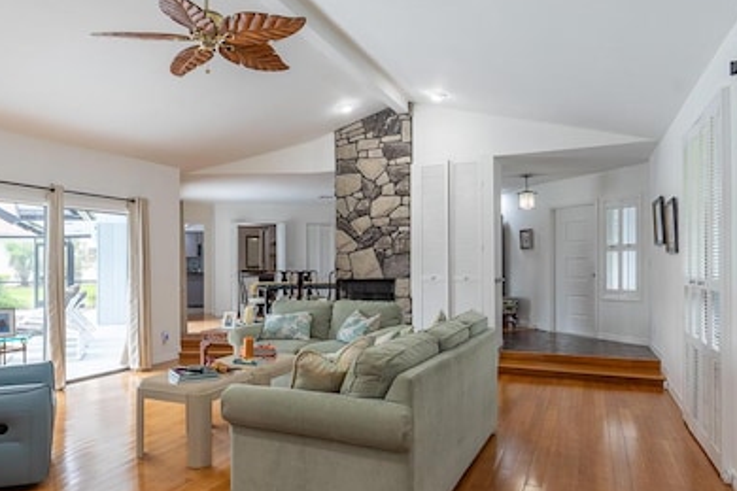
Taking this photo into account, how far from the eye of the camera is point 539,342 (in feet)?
25.0

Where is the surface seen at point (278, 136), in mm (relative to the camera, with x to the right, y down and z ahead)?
(-1165, -1374, 7261)

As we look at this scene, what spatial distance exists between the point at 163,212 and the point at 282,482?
521cm

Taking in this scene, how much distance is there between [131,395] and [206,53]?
147 inches

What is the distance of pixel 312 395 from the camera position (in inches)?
106

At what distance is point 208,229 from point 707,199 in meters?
9.41

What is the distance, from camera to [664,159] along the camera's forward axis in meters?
6.05

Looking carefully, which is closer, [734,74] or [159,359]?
[734,74]

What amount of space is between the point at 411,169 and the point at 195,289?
242 inches

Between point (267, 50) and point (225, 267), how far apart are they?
8.85 meters

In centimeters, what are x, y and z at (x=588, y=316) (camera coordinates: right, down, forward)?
(309, 102, 841)

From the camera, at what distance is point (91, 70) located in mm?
4396

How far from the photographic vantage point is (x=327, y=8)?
14.1 feet

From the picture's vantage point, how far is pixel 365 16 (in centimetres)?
429

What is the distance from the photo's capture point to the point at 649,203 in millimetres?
7451

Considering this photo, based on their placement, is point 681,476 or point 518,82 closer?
point 681,476

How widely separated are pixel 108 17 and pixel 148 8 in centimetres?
28

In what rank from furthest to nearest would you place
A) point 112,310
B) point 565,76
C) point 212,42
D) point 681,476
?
point 112,310
point 565,76
point 681,476
point 212,42

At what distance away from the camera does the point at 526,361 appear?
672cm

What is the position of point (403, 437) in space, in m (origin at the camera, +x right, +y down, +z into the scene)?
(0.14, 0.82, 2.44)

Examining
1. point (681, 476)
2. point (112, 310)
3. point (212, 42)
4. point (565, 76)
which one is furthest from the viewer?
point (112, 310)

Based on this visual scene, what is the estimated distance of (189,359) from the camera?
729cm

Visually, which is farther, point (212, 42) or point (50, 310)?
point (50, 310)
